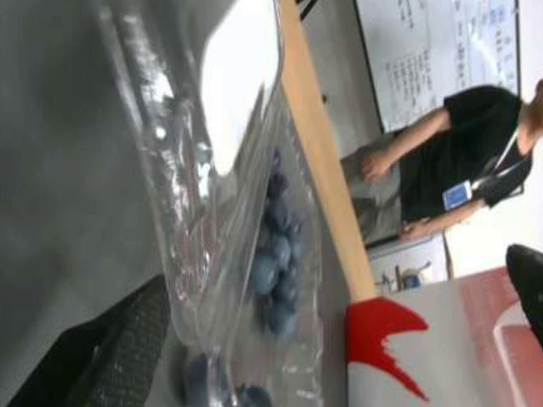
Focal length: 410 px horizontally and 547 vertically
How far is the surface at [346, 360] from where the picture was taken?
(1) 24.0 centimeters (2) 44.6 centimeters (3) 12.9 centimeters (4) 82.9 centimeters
2
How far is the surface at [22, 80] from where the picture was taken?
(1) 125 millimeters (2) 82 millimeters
1
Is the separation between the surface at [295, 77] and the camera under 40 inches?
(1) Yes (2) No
1
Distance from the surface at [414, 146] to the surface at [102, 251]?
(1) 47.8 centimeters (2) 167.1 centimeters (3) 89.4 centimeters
2
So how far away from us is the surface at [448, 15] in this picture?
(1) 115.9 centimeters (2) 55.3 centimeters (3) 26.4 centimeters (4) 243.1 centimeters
4
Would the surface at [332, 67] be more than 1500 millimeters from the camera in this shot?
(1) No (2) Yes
2
